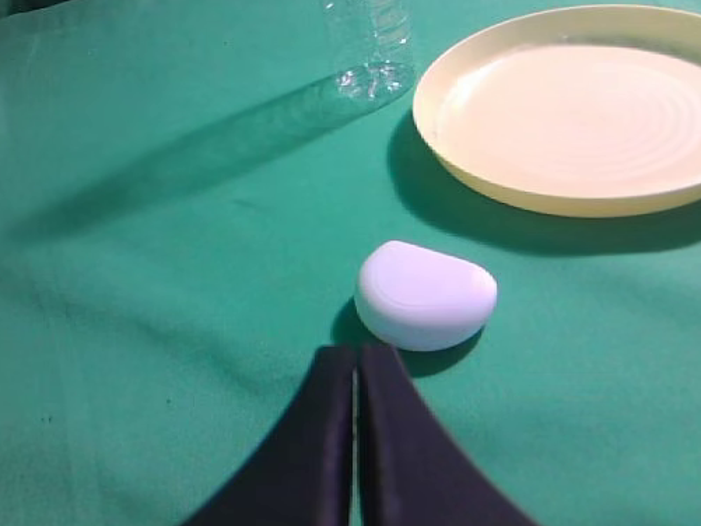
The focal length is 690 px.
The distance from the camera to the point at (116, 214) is 413 mm.
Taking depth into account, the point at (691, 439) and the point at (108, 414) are 235 mm apart.
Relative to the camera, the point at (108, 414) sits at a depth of 313 mm.
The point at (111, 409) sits 314 mm from the camera.
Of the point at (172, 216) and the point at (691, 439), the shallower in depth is the point at (691, 439).
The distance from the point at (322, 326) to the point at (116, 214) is 171 mm.
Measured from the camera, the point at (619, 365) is 268 mm away.
